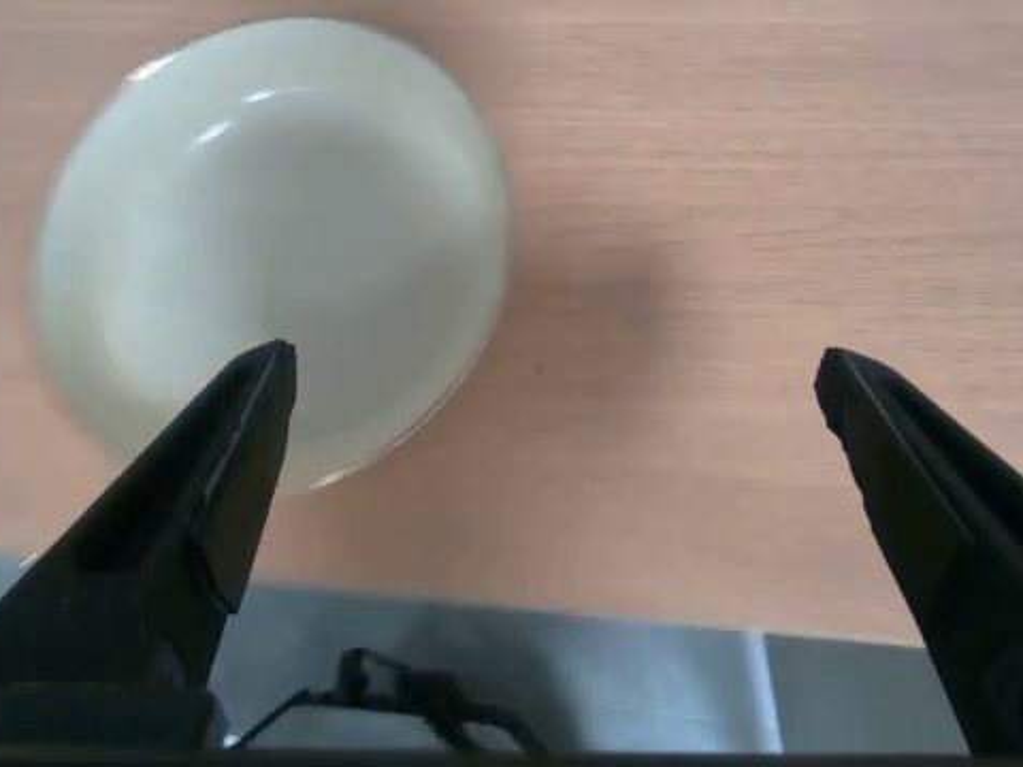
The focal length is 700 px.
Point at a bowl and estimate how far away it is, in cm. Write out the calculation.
Location: (280, 203)
Opposite edges: (49, 203), (504, 294)
Span in pixels = sqrt((504 - 49)^2 + (294 - 203)^2) = 464 px
Actual span ≈ 15.2 cm
Distance from the camera = focal length * actual span / span in pixels = 700 * 15.2 / 464 = 22.9 cm
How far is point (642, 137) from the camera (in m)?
0.222
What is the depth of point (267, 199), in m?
0.237
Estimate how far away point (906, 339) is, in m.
0.204
